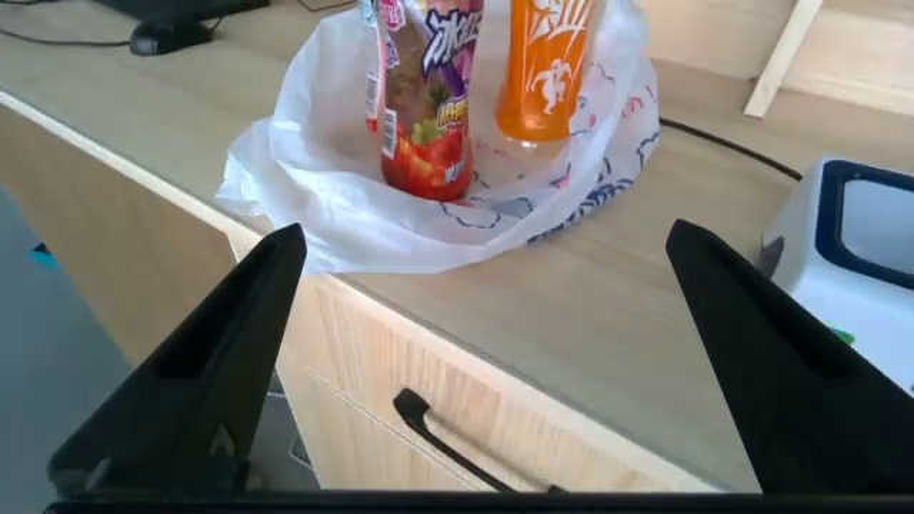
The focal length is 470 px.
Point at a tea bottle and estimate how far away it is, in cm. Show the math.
Position in the image: (427, 99)
Opposite edges: (379, 97), (468, 100)
Apparent size = sqrt((468 - 379)^2 + (100 - 97)^2) = 89 px
Physical size ≈ 5.6 cm
Distance from the camera = focal length * physical size / apparent size = 470 * 5.6 / 89 = 29.6 cm
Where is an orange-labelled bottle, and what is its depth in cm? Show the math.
Position in the image: (550, 72)
Opposite edges: (507, 64), (582, 74)
Apparent size = sqrt((582 - 507)^2 + (74 - 64)^2) = 76 px
Physical size ≈ 5.8 cm
Distance from the camera = focal length * physical size / apparent size = 470 * 5.8 / 76 = 35.9 cm
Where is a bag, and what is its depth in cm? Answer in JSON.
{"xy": [343, 186], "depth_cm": 26.4}
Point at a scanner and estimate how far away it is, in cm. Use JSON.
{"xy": [857, 227], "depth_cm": 23.8}
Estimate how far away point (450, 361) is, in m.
0.261
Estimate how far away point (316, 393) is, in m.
0.466
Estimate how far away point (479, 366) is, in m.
0.250
